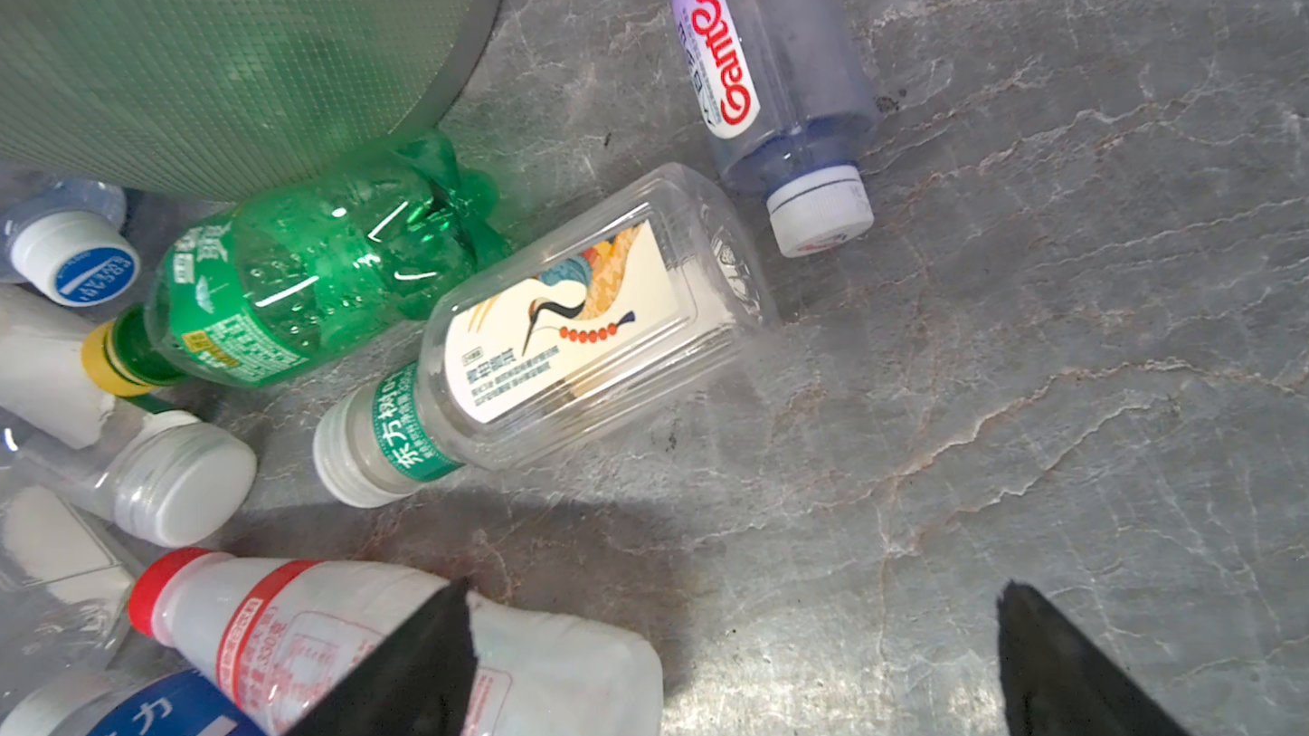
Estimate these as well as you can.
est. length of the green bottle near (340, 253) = 16.3cm.
